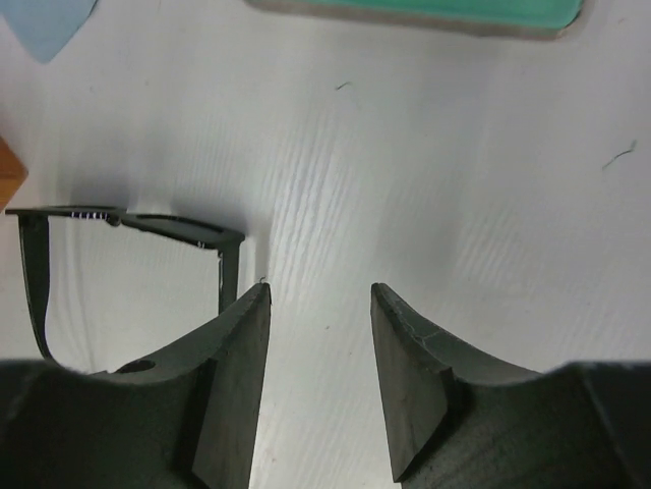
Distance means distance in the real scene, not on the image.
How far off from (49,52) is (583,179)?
1.059 ft

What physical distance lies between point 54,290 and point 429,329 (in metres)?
0.300

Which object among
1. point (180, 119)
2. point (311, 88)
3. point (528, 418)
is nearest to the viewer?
point (528, 418)

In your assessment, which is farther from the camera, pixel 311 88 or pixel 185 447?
pixel 311 88

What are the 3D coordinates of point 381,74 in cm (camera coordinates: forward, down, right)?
(20.3, -8.7, 2.9)

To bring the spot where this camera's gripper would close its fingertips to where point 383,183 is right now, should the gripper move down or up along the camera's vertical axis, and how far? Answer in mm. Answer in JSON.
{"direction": "up", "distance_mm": 50}

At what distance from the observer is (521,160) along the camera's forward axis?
192 millimetres

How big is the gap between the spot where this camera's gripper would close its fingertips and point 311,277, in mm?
85

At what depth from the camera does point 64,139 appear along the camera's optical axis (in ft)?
0.869

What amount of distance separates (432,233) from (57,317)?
0.280m

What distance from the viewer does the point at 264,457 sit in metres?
0.268

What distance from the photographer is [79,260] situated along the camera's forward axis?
0.281 metres

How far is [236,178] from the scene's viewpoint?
0.773ft

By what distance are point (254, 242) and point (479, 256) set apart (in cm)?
12.8

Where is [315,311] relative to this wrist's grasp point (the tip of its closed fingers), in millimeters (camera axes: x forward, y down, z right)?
(88, 22, -4)

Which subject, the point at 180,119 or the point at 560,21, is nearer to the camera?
the point at 560,21

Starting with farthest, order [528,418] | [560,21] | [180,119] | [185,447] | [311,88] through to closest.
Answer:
[180,119] > [311,88] > [560,21] > [185,447] > [528,418]

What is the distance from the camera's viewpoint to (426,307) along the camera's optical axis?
0.717ft

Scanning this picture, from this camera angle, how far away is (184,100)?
0.235m

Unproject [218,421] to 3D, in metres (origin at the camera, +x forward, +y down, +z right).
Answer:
(0.075, 0.033, -0.020)

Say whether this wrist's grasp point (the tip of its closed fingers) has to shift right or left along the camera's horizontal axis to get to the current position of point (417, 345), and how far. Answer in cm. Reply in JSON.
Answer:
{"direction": "right", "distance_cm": 2.2}

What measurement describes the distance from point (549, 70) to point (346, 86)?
0.317ft

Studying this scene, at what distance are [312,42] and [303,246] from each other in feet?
0.362

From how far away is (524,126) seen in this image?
0.189 m

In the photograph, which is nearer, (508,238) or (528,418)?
(528,418)

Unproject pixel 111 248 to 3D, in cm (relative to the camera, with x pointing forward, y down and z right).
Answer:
(27.1, 0.2, -14.7)

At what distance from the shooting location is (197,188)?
0.244 meters
